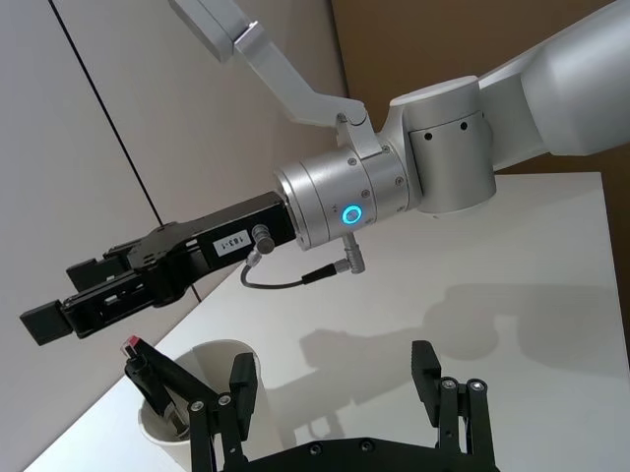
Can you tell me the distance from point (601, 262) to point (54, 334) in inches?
22.52

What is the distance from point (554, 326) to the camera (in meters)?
0.409

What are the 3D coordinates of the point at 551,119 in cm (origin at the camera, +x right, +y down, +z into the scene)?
(13.8, -6.5, 22.6)

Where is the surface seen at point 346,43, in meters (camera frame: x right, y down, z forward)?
(0.064, -0.408, 0.843)

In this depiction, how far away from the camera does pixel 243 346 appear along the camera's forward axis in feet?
0.981

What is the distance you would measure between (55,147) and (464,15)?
0.694 metres

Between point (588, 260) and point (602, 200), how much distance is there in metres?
0.188

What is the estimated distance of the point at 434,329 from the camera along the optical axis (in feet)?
1.432

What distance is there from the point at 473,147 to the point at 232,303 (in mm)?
412

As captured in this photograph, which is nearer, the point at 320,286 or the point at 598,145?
the point at 598,145

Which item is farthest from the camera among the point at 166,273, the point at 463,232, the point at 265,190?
the point at 265,190

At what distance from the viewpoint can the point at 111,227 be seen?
463 millimetres

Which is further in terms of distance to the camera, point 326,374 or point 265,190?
point 265,190

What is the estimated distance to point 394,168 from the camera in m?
0.244

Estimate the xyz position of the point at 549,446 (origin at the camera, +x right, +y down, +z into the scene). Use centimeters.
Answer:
(18.5, 17.2, 30.5)

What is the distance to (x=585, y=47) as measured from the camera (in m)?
0.209

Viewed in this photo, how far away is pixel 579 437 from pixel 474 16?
0.684 metres

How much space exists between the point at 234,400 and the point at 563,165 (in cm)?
79.7

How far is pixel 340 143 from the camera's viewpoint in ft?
0.856

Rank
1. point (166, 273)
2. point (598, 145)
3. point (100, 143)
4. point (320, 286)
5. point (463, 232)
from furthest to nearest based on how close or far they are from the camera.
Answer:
point (463, 232)
point (320, 286)
point (100, 143)
point (598, 145)
point (166, 273)

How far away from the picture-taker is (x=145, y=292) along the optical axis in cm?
20.4

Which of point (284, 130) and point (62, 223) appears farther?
point (284, 130)

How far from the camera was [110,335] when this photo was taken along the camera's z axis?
0.466m
